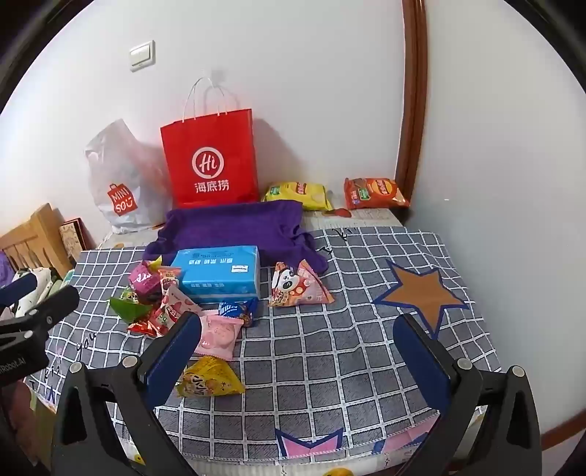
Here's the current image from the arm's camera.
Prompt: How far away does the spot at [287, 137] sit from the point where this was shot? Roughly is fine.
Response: approximately 59 cm

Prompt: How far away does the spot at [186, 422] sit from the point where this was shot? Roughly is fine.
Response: approximately 20 cm

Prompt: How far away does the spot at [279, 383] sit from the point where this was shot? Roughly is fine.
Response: approximately 25 cm

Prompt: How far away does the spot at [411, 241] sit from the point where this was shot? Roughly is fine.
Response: approximately 50 cm

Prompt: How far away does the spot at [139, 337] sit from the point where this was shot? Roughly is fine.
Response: approximately 29 cm

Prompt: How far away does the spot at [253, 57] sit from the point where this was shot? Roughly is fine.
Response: approximately 43 cm

